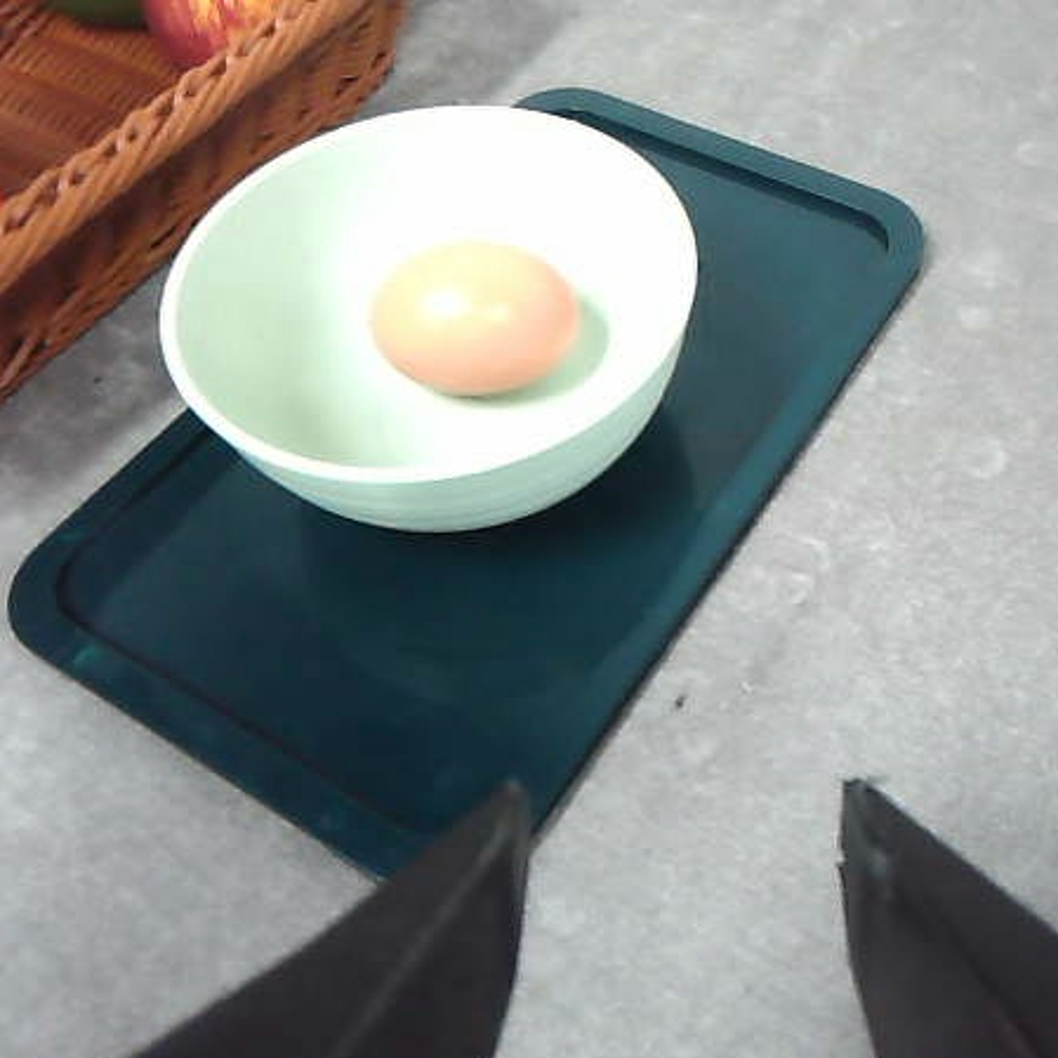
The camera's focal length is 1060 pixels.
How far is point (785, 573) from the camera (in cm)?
29.2
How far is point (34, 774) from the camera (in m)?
0.266
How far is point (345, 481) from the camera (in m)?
0.241
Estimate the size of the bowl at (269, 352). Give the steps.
Real span: about 12.5 cm
Edge pixels: (161, 318), (686, 318)
Apparent span = 686 - 161 = 525 px
